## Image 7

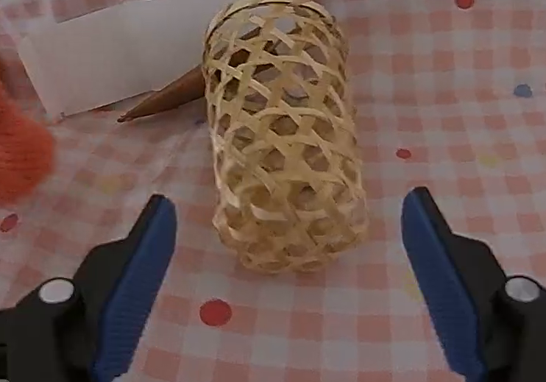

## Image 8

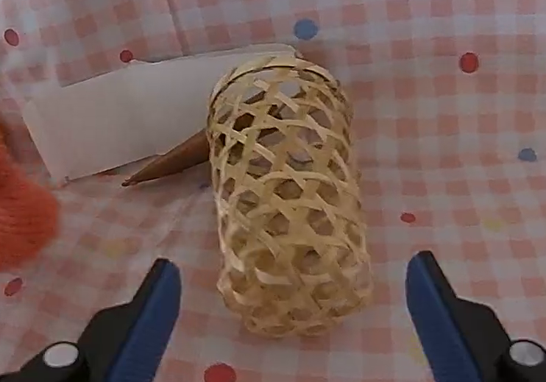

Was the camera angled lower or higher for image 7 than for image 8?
lower

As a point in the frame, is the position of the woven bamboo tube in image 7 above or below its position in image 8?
above

